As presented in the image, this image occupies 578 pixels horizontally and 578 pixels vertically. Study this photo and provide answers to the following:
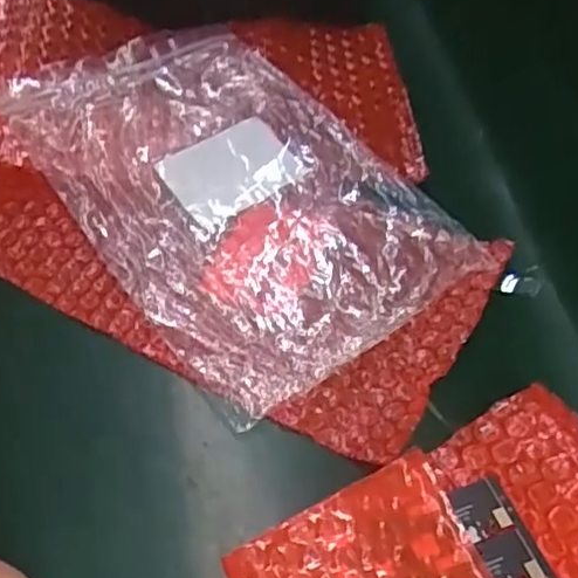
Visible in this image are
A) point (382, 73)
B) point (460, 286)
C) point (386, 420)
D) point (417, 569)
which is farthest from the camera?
point (382, 73)

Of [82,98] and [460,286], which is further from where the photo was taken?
[82,98]

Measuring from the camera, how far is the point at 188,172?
371 millimetres

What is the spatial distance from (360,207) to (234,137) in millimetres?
88

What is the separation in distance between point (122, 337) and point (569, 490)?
0.20 m

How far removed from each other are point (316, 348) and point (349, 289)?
0.04m

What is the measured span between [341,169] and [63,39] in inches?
7.38

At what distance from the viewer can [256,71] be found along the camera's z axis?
427 millimetres

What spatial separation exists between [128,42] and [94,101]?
0.06 meters

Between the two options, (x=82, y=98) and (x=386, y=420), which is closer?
(x=386, y=420)

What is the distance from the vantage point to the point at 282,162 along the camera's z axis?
15.00 inches

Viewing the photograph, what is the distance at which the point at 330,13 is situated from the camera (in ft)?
1.50

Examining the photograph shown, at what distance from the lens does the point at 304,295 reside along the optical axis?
330mm

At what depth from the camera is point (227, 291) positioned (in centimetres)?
32.9

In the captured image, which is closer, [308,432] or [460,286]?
[308,432]

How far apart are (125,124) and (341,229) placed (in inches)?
5.29

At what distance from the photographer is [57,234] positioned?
0.35 m

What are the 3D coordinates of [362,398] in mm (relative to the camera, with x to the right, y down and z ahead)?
(33, 50, 301)

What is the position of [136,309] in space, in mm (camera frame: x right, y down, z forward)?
(-74, 10, 322)

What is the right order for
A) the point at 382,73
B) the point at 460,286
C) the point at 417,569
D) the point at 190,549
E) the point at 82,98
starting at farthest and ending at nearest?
the point at 382,73 > the point at 82,98 > the point at 460,286 > the point at 190,549 > the point at 417,569

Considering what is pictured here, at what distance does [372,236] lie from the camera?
348 mm

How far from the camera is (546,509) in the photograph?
0.26 m

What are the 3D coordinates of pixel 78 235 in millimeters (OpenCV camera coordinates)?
(-109, -27, 346)
